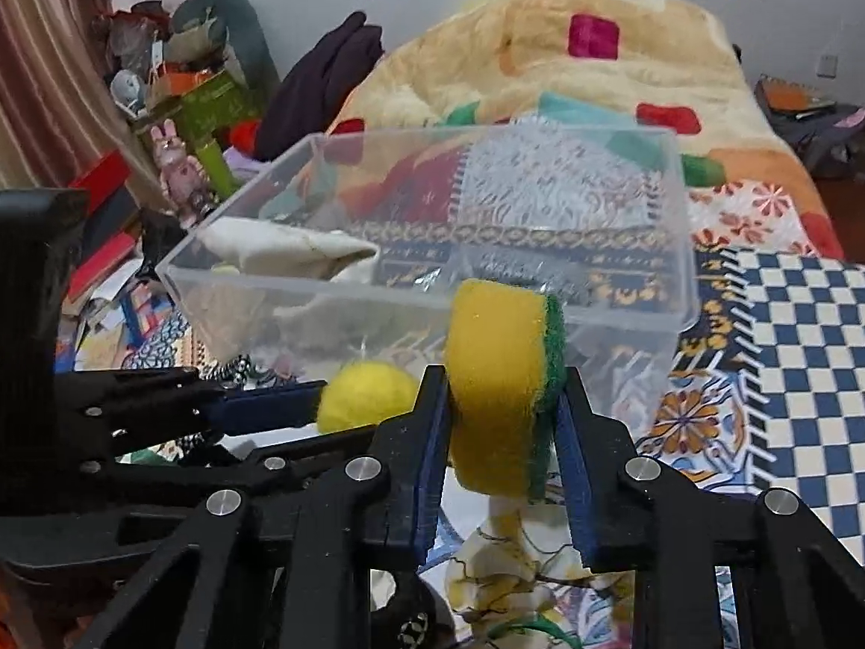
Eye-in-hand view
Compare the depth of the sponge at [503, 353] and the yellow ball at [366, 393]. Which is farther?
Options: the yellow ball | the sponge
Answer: the yellow ball
